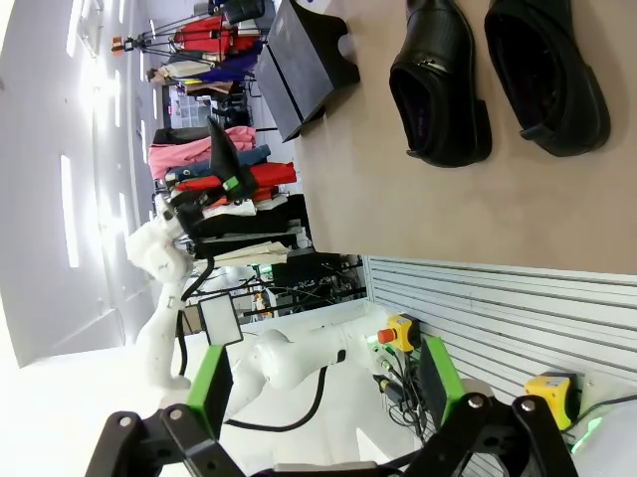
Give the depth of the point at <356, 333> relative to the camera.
approximately 1.007 meters
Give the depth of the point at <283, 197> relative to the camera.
approximately 2.329 meters
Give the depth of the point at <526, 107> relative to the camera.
approximately 0.261 meters
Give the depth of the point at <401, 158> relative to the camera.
approximately 0.596 meters
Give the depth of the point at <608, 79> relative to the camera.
approximately 0.224 meters
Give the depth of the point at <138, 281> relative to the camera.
approximately 5.256 meters
